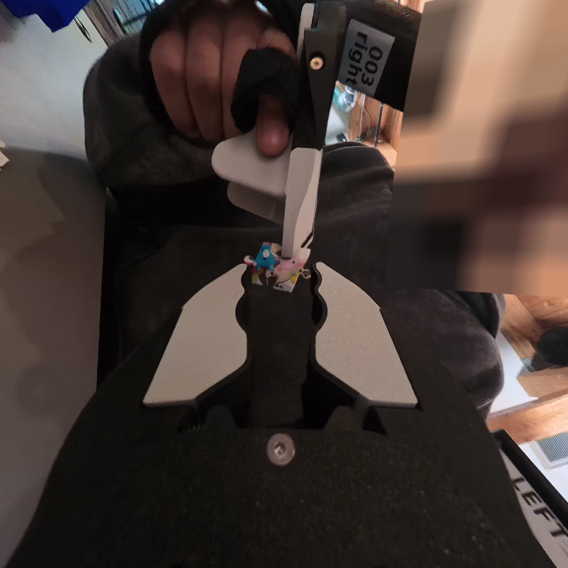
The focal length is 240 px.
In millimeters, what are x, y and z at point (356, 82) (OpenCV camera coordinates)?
(53, -149, 176)

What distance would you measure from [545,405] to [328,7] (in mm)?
2480

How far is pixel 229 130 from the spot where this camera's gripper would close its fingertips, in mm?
100

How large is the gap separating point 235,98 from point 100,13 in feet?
12.141

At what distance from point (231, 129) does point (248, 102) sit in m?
0.039

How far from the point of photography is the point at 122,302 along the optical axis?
0.938ft

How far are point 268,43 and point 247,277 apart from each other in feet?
0.427

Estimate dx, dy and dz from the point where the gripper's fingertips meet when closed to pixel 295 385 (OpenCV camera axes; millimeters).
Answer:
(15, 125, 125)

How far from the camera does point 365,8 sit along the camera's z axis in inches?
5.63

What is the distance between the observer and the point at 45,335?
0.644ft

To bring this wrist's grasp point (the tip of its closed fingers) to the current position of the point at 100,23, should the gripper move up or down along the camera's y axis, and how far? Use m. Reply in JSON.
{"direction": "up", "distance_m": 2.374}

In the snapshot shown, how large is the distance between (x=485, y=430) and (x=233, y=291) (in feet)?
0.290

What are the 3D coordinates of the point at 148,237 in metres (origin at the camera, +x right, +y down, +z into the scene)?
(-0.200, -0.069, 0.352)

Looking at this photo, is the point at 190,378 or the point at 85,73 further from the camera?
the point at 85,73

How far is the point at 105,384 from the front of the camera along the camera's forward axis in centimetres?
6.6

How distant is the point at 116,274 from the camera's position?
0.304 meters

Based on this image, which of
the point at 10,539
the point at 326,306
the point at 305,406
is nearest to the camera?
the point at 326,306

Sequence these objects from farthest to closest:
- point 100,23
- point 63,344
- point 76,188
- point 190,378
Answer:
point 100,23
point 76,188
point 63,344
point 190,378

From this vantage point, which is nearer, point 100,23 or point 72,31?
point 72,31

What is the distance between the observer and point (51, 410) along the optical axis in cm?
18.1

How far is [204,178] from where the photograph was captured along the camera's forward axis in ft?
0.969

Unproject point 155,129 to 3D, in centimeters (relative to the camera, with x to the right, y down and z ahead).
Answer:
(-12.8, -15.3, 23.7)

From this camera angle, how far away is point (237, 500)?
4.2cm

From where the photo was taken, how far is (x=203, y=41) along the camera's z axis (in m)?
0.130

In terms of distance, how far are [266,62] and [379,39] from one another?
87 mm

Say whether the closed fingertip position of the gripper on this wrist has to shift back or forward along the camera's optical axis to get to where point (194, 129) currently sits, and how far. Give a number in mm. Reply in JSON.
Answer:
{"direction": "forward", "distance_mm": 25}

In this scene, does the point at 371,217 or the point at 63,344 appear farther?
the point at 371,217
